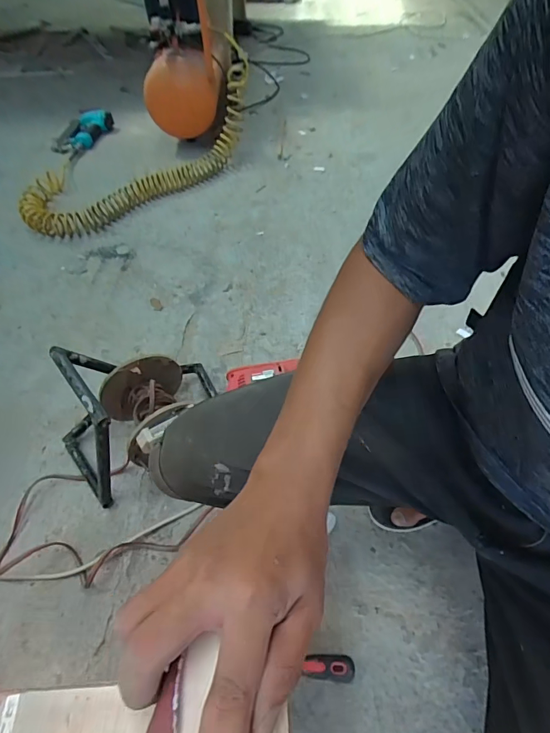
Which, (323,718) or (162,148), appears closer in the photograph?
(323,718)

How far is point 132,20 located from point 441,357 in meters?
2.468

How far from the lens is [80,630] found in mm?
608

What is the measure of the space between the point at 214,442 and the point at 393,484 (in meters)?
0.197

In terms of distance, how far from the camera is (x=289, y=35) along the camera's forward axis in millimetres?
2034

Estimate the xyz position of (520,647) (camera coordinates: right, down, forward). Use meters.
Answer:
(0.219, 0.251, 0.373)

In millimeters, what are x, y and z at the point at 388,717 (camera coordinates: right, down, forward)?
(148, 458, 546)

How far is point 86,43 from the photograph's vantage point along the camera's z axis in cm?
178.3

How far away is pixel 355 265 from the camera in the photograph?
0.362 m

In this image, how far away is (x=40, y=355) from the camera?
0.906 meters

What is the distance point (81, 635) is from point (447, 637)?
52.5 cm

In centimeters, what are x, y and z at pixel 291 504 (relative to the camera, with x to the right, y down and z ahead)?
(1.0, 8.8, 26.7)

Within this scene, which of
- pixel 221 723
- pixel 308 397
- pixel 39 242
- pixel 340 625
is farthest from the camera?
pixel 39 242

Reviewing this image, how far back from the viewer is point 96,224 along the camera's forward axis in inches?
45.92

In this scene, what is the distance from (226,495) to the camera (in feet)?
1.505

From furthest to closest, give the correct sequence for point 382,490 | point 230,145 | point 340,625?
point 230,145, point 340,625, point 382,490

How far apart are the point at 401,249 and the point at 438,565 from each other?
0.547 m

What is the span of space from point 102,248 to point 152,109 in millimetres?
527

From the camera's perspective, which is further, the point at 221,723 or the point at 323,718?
the point at 323,718

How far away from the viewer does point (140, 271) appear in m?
1.087

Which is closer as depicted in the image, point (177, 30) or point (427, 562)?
point (427, 562)

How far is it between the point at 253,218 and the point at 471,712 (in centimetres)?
115.5

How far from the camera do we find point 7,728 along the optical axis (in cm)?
22.3
